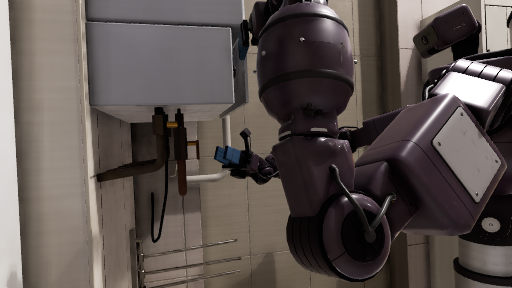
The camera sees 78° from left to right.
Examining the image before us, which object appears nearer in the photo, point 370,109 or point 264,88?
point 264,88

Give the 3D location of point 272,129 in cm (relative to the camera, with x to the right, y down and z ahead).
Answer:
(6.8, -6.0, 130.1)

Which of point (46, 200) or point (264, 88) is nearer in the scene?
point (264, 88)

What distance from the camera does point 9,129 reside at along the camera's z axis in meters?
0.477

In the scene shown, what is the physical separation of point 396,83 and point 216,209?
0.915 meters

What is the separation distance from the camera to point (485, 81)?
0.486 m

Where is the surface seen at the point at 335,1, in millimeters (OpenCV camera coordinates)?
(346, -621, 1370)

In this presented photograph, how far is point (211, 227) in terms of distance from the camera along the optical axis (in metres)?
1.240

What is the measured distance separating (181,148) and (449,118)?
565mm

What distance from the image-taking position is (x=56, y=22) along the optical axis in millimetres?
537

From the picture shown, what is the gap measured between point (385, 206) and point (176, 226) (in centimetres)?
87.9

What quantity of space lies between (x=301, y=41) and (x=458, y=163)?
0.260m

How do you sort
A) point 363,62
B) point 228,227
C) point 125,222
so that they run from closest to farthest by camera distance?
point 125,222 < point 228,227 < point 363,62

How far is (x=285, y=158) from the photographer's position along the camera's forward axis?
374 mm

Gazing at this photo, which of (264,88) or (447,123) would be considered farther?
(447,123)

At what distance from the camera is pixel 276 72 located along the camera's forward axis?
368 mm

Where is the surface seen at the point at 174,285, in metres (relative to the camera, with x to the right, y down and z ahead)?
(-0.256, 0.444, 0.988)

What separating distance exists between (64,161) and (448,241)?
1336mm

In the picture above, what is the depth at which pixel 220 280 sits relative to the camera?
1.248 m

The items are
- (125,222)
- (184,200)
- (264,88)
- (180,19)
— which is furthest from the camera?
(184,200)

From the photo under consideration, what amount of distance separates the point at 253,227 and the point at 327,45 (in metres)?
1.031

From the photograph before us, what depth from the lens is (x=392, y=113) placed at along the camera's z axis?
1015 mm

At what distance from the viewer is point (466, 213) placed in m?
0.396
